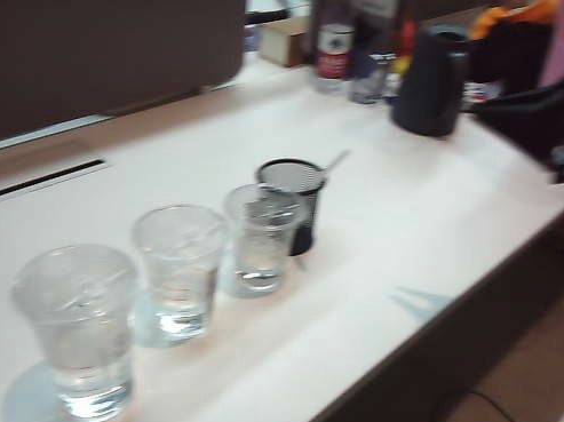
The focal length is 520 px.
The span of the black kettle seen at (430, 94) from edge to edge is 10.2 centimeters.
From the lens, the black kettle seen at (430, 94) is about 96.1 centimeters away.
